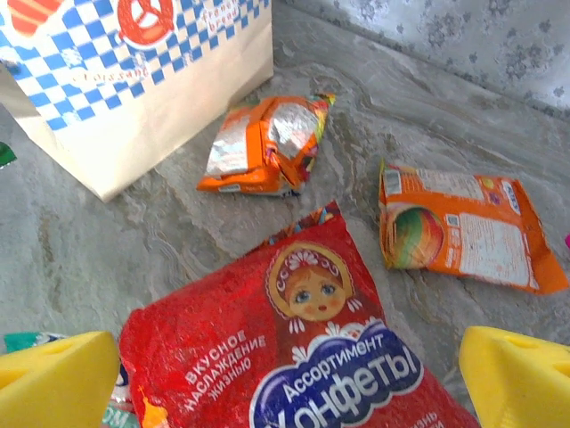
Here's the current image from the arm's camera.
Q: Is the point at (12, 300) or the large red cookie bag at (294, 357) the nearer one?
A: Looking at the point at (12, 300) and the large red cookie bag at (294, 357), what sits nearer the lens is the large red cookie bag at (294, 357).
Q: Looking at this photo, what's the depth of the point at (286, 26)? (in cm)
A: Along the camera's viewing axis, the point at (286, 26) is 55 centimeters out.
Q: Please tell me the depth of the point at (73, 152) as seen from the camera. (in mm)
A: The point at (73, 152) has a depth from the camera of 306 millimeters.
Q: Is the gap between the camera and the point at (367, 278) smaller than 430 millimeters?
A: Yep.
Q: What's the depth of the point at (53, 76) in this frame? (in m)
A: Seen from the camera, the point at (53, 76) lies at a depth of 0.25 meters.
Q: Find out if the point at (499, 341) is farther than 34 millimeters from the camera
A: Yep.
